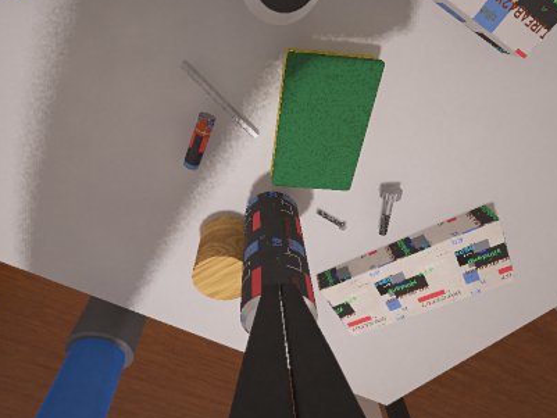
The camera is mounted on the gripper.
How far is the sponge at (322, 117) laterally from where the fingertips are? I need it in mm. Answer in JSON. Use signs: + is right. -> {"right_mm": 47}
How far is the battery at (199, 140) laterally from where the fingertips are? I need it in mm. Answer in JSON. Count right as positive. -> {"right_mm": -53}
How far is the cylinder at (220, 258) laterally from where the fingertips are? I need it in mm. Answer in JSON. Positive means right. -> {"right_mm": -37}
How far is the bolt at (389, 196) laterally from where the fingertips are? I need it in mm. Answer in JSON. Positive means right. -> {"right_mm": 118}
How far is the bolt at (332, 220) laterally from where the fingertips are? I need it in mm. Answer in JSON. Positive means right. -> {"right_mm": 74}
